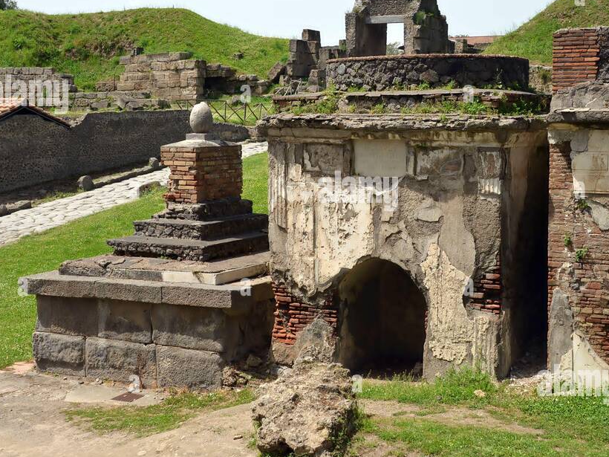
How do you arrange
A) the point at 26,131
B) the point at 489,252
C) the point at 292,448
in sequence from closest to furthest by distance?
the point at 292,448 < the point at 489,252 < the point at 26,131

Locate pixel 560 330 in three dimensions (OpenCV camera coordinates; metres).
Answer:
(2.97, 1.18, 10.31)

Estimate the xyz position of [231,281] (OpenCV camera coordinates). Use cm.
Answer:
(-98, 71, 1214)

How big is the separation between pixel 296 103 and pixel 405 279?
297cm

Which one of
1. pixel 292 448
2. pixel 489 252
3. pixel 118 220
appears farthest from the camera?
pixel 118 220

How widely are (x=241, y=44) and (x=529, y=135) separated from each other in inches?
1230

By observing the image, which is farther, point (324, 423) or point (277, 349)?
point (277, 349)

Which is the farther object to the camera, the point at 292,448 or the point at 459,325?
the point at 459,325

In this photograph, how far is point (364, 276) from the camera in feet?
40.5

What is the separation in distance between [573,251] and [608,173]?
38.9 inches

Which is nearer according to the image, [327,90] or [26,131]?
[327,90]

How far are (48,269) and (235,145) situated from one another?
6148 millimetres

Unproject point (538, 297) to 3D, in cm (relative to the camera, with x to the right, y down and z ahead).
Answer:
(310, 92, 1176)

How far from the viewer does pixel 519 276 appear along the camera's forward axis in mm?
11034

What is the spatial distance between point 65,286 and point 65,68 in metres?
31.7

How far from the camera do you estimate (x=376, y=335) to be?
13.2 meters

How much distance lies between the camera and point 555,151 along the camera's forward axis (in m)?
10.2

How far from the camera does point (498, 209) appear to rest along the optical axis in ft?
34.2

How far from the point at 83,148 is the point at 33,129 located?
177 centimetres

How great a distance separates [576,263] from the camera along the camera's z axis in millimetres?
10169

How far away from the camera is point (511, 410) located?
9.79 metres

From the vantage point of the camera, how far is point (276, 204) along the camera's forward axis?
12.1 metres

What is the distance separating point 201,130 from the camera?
13.5 meters
